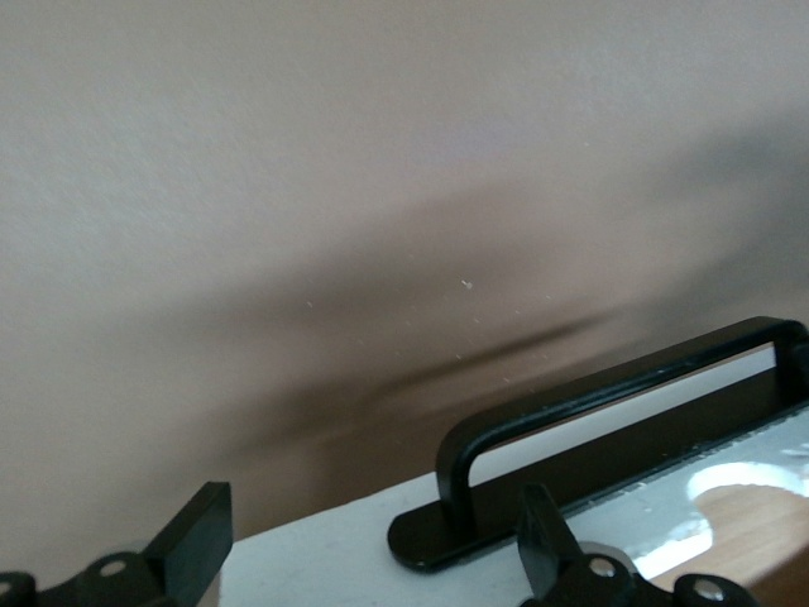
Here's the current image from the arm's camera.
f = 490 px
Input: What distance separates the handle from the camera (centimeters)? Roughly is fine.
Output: 18 centimeters
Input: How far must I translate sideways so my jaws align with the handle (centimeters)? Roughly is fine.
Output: Right: 5 centimeters
